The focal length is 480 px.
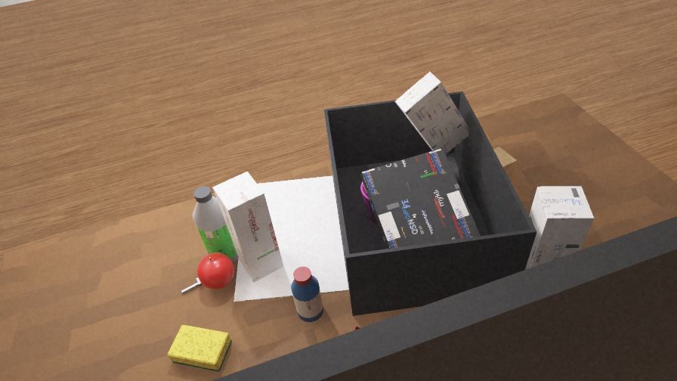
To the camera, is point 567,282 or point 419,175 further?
point 419,175

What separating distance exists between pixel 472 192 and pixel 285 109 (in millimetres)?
2005

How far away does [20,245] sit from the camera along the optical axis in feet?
7.465

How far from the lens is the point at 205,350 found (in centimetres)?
80.9

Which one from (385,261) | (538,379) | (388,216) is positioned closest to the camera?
(538,379)

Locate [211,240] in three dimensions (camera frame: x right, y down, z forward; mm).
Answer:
(-239, 95, 914)

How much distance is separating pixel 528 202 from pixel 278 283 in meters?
0.547

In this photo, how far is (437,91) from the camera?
0.895 meters

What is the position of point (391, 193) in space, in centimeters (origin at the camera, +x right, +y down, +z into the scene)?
(10.1, 0.6, 91.7)

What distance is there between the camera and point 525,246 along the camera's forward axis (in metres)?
0.775

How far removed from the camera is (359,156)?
1.126 metres

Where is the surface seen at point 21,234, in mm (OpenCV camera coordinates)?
(-1524, 213, 2325)

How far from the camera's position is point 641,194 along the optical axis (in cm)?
101.2

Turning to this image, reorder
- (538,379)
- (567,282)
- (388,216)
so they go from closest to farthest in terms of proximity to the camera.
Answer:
(567,282) → (538,379) → (388,216)

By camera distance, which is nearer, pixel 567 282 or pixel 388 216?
pixel 567 282

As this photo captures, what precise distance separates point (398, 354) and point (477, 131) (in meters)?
0.763

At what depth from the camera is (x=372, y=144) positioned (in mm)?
1104

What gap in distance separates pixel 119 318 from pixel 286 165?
5.470 ft

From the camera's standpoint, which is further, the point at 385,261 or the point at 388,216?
the point at 388,216

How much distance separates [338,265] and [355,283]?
15.1 cm

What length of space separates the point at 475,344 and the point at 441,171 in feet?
2.225

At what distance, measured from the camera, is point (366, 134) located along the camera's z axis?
3.550 ft

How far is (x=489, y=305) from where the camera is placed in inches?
10.63
